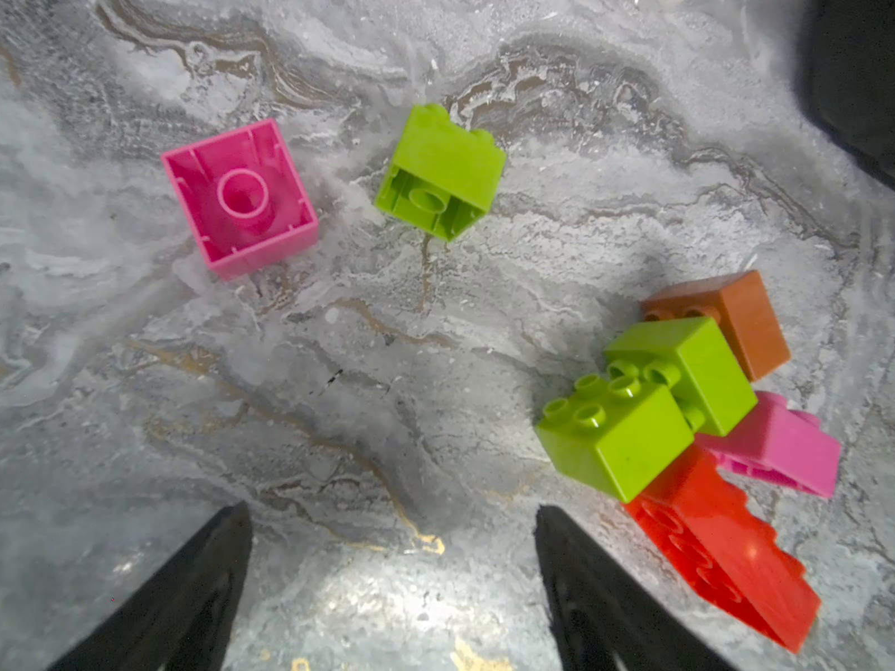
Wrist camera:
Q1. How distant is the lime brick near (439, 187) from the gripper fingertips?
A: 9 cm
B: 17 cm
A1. A

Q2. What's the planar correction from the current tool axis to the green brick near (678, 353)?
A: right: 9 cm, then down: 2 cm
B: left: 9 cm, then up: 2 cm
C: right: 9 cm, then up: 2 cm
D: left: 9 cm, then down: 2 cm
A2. C

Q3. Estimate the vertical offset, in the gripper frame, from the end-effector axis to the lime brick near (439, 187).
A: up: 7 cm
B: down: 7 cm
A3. A

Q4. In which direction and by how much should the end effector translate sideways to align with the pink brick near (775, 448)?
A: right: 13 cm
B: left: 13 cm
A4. A

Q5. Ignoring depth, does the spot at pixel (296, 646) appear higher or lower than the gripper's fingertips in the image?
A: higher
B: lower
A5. B

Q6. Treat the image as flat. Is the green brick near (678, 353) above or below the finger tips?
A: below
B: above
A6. B

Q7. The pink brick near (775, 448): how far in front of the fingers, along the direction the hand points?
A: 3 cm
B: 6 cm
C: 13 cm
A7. A

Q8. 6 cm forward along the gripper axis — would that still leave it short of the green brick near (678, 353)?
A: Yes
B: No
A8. B

